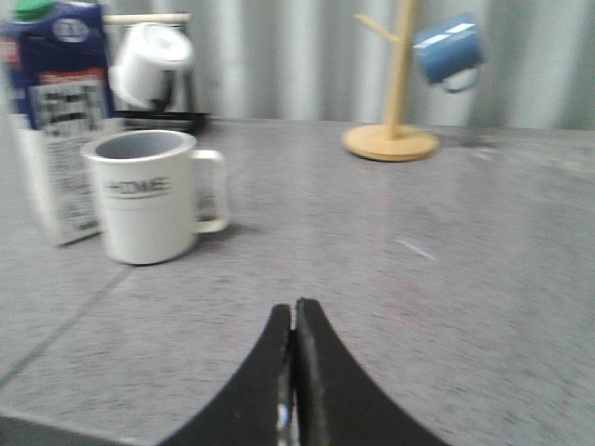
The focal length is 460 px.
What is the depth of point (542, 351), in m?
0.289
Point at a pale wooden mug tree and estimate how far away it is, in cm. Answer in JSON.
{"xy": [389, 141], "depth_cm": 63.0}
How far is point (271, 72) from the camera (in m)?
0.809
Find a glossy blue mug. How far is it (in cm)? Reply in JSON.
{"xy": [447, 48], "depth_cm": 53.9}
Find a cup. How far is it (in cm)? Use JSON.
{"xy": [141, 171], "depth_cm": 34.9}
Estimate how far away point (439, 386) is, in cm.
26.8
